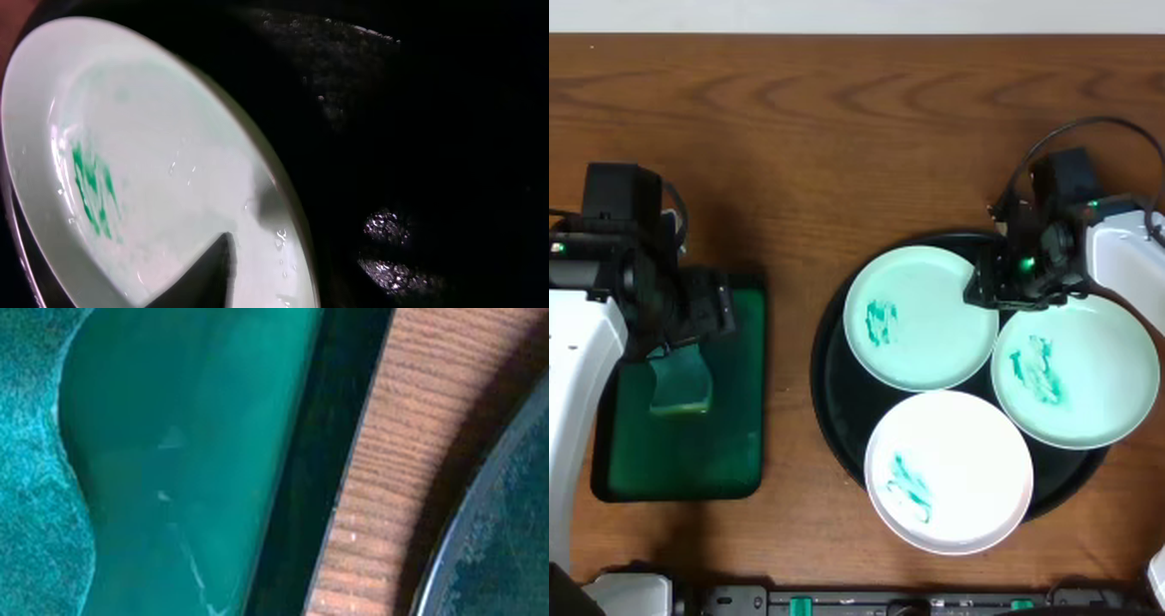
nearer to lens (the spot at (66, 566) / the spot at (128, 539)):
spot at (66, 566)
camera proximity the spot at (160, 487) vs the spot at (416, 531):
spot at (160, 487)
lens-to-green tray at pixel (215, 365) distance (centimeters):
21.3
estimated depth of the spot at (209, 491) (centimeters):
22.3
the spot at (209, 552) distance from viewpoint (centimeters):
23.0
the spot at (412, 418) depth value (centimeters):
24.2
